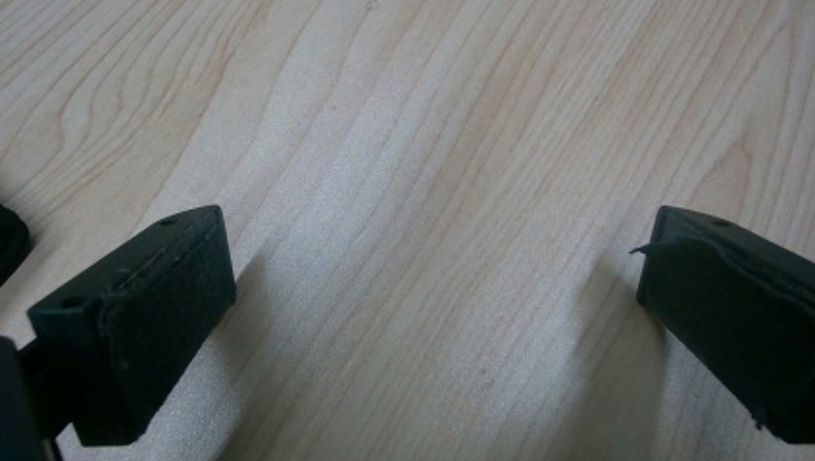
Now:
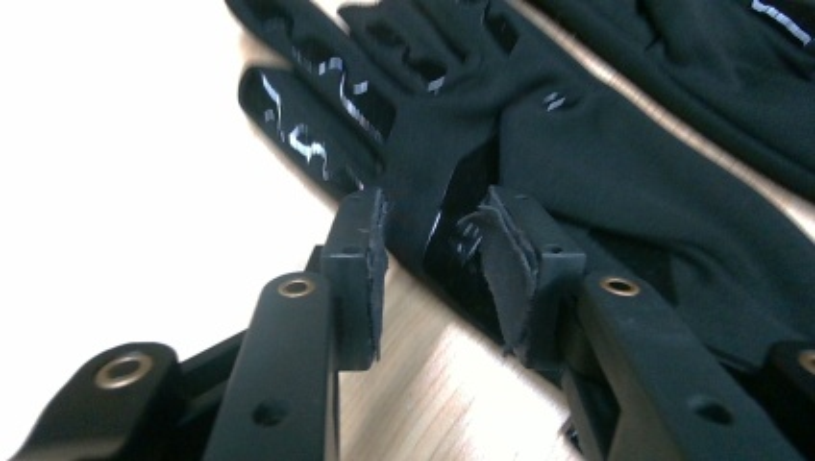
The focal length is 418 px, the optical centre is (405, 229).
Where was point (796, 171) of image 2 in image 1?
out of view
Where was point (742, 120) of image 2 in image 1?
out of view
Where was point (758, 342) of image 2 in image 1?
out of view
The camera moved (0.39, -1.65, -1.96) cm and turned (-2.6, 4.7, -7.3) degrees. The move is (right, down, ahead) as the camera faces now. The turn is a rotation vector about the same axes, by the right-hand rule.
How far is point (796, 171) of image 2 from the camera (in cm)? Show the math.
Same point in image 1: out of view, so can't triangulate
Depth by eye ≈ 14.8 cm
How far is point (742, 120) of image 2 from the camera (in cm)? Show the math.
Same point in image 1: out of view, so can't triangulate
Depth by eye ≈ 15.6 cm
